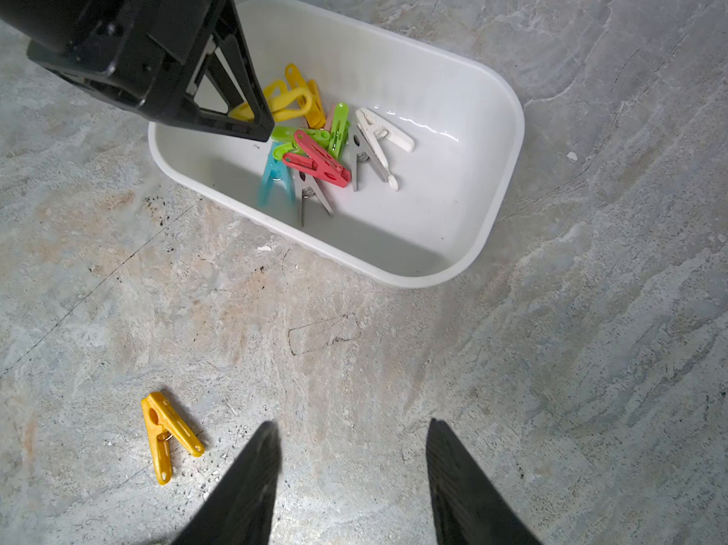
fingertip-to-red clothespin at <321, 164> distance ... 20.6 cm.
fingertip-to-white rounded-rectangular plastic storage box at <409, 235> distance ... 18.7 cm.
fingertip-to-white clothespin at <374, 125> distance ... 24.7 cm.
